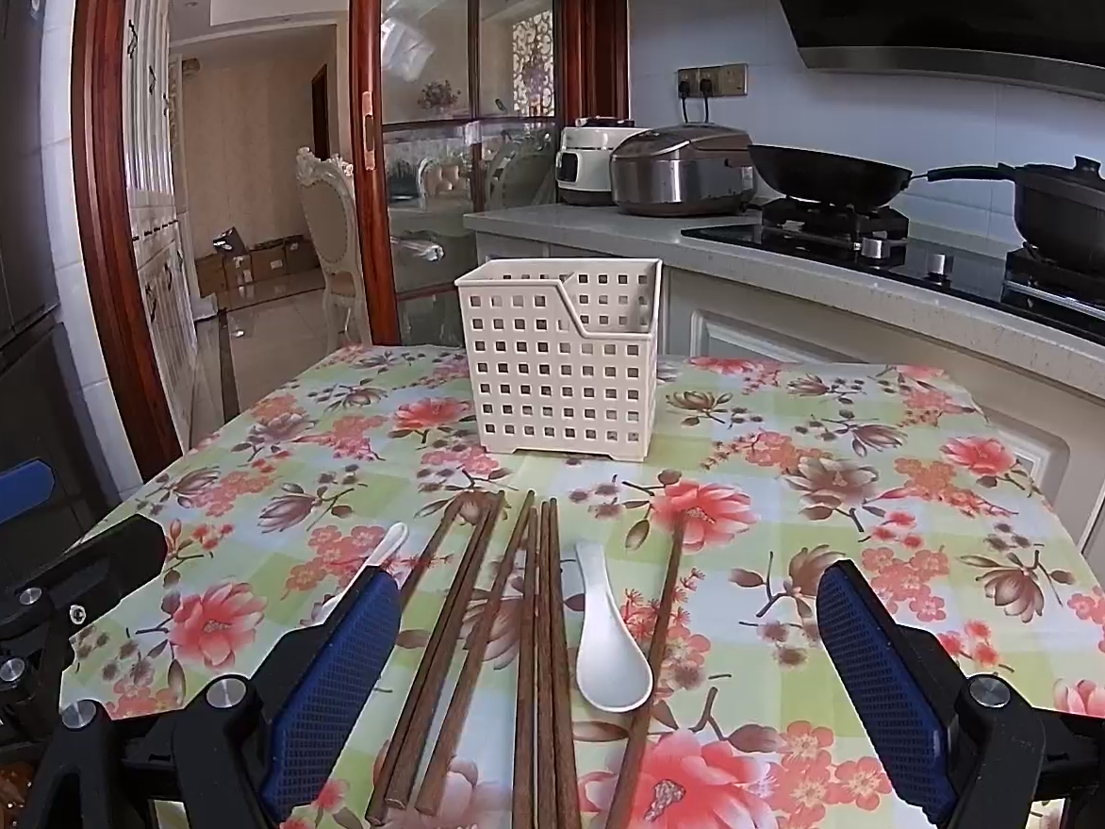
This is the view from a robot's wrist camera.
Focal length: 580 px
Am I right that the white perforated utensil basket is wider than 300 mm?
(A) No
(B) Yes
(A)
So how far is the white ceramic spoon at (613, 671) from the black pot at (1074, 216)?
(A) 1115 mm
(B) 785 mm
(B)
